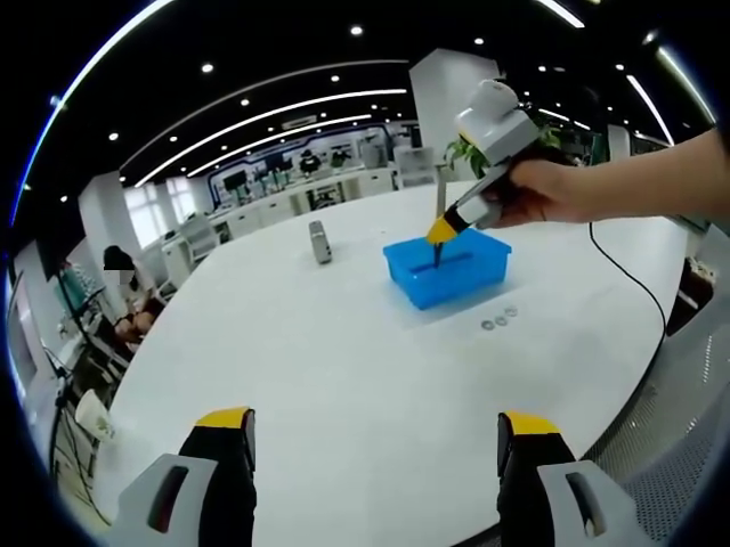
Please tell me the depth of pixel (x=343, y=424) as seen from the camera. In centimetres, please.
It's 19.5 centimetres away.
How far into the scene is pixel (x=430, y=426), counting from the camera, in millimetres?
It's about 180 millimetres away.
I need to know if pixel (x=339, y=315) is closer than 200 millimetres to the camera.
No.
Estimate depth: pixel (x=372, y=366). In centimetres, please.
It's roughly 24.9 centimetres from the lens.
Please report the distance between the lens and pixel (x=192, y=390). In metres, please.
Maybe 0.243 metres.
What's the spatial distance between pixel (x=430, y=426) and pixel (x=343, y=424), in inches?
Straight line: 3.0 inches.
